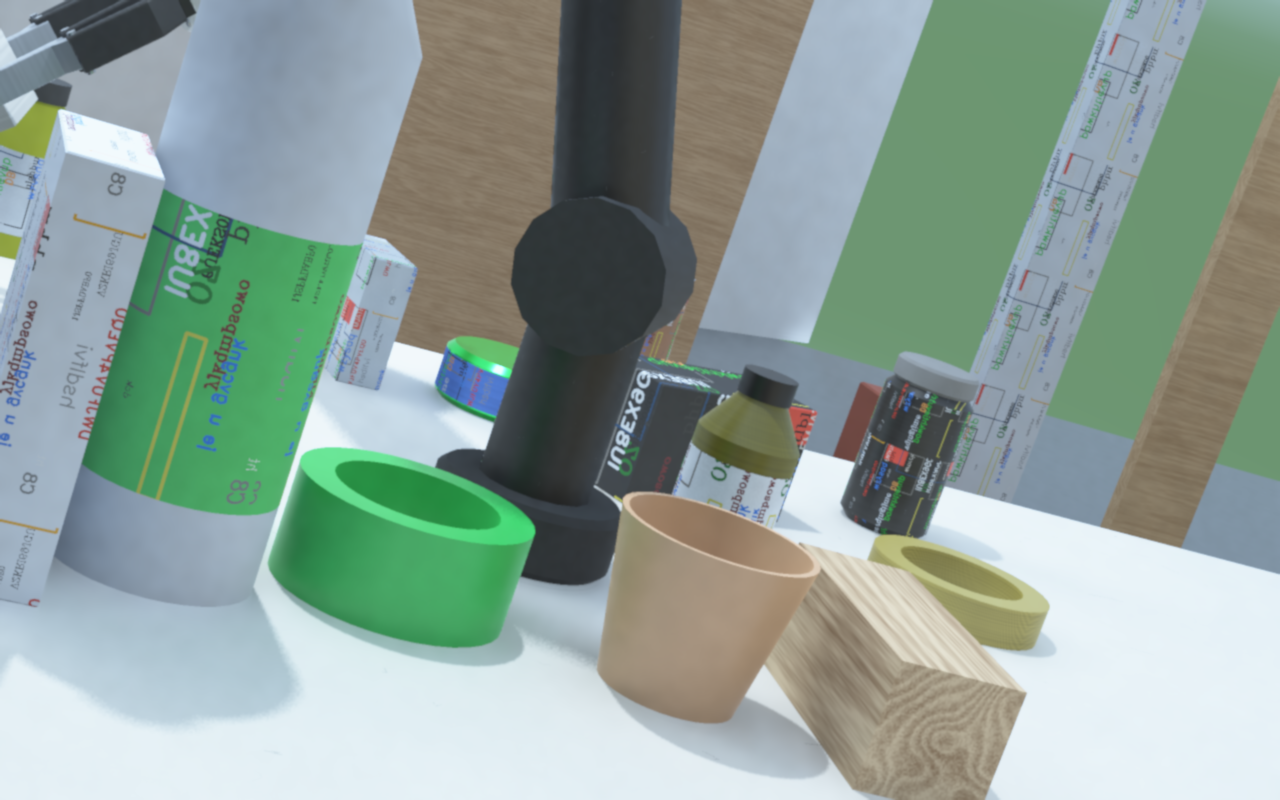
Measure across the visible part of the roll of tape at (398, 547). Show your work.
True span ~ 10.4 cm
Edge pixels: (284, 509), (515, 587)
Span in the image = sqrt((515 - 284)**2 + (587 - 509)**2) = 244 px
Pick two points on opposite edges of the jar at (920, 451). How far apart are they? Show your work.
True span ~ 5.9 cm
Edge pixels: (867, 431), (953, 463)
Span in the image = sqrt((953 - 867)**2 + (463 - 431)**2) = 92 px
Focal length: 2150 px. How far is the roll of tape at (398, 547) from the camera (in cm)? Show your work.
Distance from the camera = focal length * true span / span in the image = 2150 * 10.4 / 244 = 91.6 cm
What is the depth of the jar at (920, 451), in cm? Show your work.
Distance from the camera = focal length * true span / span in the image = 2150 * 5.9 / 92 = 137.9 cm
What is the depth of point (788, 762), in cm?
91.5
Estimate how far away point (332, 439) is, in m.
1.169
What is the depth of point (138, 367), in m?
0.832
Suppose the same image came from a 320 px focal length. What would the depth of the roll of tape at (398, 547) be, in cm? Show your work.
Distance from the camera = focal length * true span / span in the image = 320 * 10.4 / 244 = 13.6 cm
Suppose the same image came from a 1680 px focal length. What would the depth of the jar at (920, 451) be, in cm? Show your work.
Distance from the camera = focal length * true span / span in the image = 1680 * 5.9 / 92 = 107.7 cm
